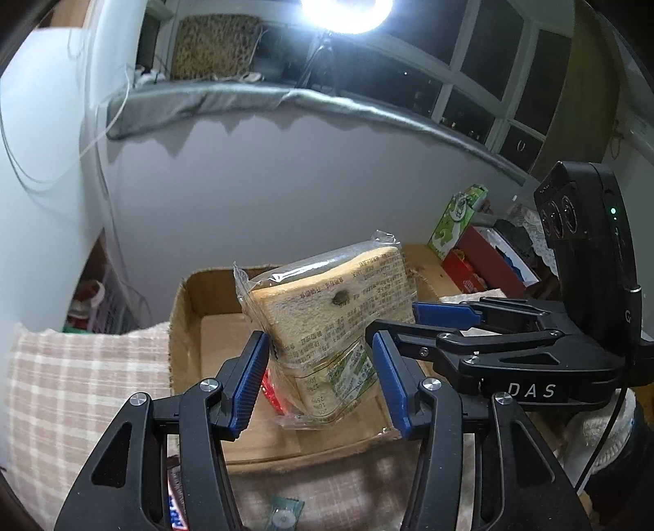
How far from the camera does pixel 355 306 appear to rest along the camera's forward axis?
13.3 cm

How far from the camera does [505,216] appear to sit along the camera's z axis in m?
0.988

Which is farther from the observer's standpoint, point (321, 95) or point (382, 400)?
point (321, 95)

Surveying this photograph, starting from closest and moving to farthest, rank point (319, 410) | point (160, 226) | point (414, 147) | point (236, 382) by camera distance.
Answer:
1. point (236, 382)
2. point (319, 410)
3. point (160, 226)
4. point (414, 147)

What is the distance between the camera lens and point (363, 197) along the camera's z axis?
68.2 cm

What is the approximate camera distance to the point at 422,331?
0.116 meters

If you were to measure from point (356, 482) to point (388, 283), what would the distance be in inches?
6.88

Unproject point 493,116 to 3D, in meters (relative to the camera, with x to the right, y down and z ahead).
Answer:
(1.342, -1.225, 1.348)

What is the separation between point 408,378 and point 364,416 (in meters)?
0.156

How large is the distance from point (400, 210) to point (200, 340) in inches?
27.94

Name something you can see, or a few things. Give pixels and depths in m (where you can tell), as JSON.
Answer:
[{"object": "red wrapper", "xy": [272, 392]}, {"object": "packaged bread slice", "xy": [335, 311], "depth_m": 0.125}, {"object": "candy bar", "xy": [174, 498]}, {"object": "open cardboard box", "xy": [184, 327], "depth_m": 0.189}, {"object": "green carton", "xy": [456, 223], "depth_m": 0.795}, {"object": "plaid cloth", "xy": [78, 392]}]

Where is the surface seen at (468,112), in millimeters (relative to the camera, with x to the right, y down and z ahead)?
(1033, -1131, 1294)

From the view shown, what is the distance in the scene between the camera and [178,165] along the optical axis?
1.496 ft

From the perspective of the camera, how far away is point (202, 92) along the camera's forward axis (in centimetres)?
36.4

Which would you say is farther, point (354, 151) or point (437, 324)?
point (354, 151)

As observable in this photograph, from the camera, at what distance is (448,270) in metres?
0.822

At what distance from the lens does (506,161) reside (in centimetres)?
152.6

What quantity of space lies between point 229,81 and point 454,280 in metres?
0.990
